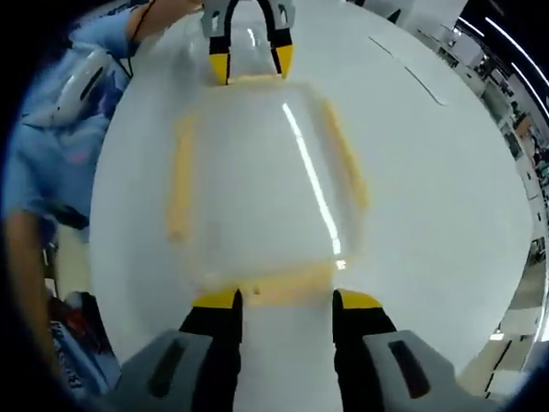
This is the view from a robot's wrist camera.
Please report the distance between the lens and pixel (278, 363). Use millimetres. -> 107mm
how far away is pixel (251, 75) from the camera in this shot
Use millimetres. -> 200mm
In this image, is pixel (375, 172) over 300mm away from the camera? (yes/no) -> no
Depth to pixel (239, 220), please. Use millimetres. -> 142mm
